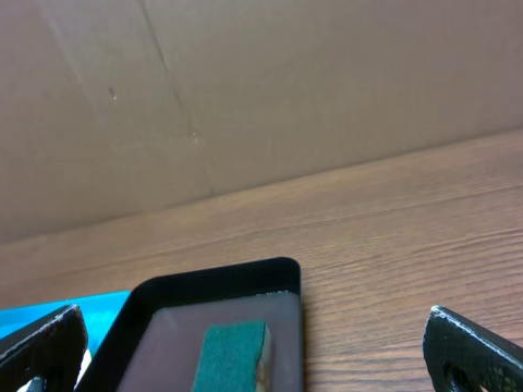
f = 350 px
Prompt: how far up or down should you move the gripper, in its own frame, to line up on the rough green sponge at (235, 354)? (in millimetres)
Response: 162 millimetres down

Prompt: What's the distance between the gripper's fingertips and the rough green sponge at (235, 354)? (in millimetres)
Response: Approx. 209 millimetres

